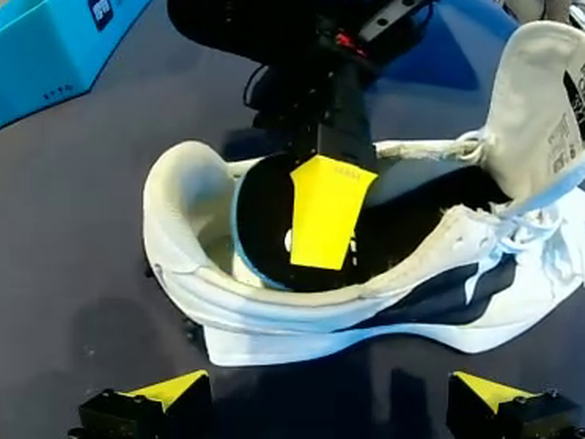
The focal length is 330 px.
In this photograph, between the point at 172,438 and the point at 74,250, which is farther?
the point at 74,250

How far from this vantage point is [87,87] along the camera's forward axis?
33.1 centimetres

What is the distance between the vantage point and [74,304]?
206mm

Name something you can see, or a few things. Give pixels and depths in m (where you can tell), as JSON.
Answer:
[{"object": "insole", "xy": [258, 214], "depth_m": 0.126}, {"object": "tongue", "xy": [559, 103]}]

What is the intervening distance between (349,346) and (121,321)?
15.3cm

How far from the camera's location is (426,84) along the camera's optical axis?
12.00 inches

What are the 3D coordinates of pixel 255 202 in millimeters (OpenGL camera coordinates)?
(-14, 7, -127)

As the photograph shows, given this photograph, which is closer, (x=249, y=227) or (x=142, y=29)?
(x=249, y=227)

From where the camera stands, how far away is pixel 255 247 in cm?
12.2

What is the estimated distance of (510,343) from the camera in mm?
176

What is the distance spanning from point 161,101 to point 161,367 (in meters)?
0.249

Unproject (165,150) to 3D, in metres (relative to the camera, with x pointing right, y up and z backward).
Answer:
(-0.110, 0.061, -0.271)

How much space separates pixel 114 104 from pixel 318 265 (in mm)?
321

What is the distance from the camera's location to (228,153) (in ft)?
0.866

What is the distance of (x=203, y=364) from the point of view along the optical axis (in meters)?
0.184

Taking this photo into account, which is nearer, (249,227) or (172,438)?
(172,438)

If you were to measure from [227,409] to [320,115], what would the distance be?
6.51 inches

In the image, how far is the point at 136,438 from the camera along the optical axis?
2.13 inches
